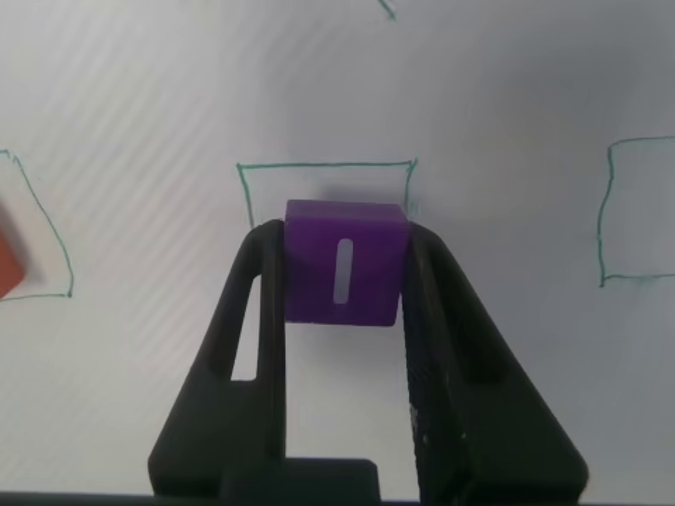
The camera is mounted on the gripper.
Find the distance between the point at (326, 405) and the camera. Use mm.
176 mm, roughly.

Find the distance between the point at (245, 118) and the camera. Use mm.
130 mm, roughly.

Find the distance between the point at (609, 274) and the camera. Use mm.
160 mm, roughly.

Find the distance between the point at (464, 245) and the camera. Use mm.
151 mm, roughly.

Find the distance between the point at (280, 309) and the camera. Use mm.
93 mm, roughly.

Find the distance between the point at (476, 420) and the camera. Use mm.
72 mm, roughly.

